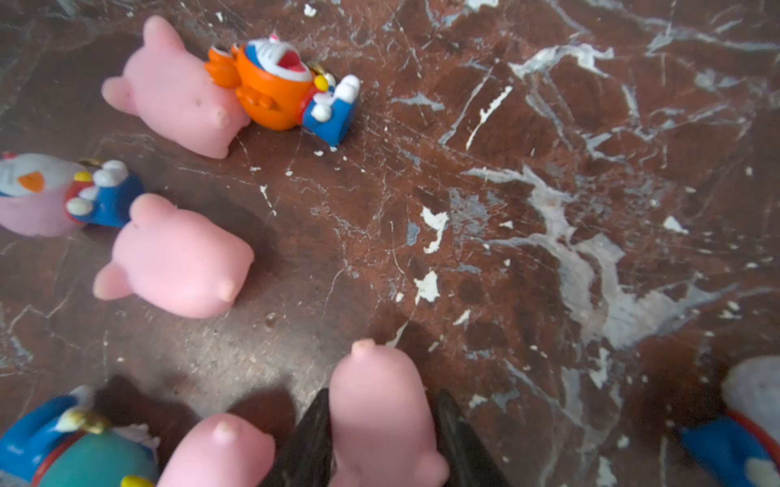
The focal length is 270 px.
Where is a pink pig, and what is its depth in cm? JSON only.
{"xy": [163, 88], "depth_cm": 9.5}
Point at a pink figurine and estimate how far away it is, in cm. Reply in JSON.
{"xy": [180, 261], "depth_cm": 8.6}
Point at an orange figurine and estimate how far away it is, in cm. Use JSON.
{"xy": [285, 97], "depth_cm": 9.5}
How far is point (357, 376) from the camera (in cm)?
7.8
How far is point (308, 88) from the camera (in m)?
0.097
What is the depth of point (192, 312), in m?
0.088
